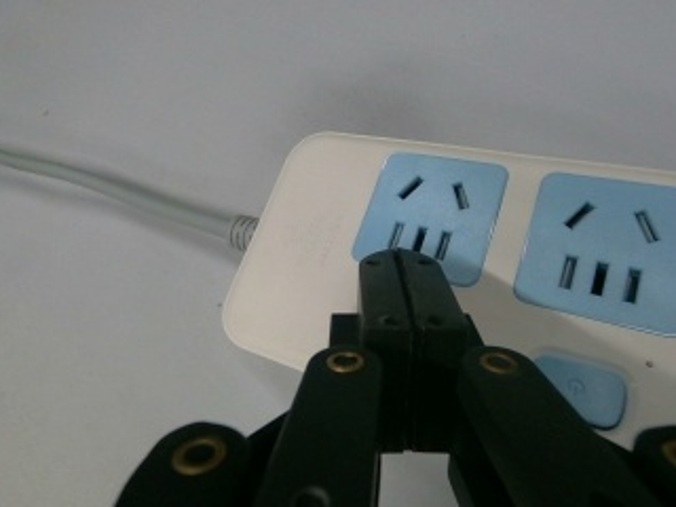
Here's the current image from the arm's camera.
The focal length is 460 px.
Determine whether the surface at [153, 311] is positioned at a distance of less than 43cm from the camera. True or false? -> true
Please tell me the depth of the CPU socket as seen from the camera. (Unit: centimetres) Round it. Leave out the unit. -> no CPU socket in view
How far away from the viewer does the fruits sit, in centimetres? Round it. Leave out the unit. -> not visible
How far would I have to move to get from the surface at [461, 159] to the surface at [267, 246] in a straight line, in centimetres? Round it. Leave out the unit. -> 6
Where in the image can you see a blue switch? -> [581, 387]
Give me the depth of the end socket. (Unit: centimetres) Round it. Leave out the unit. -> 12
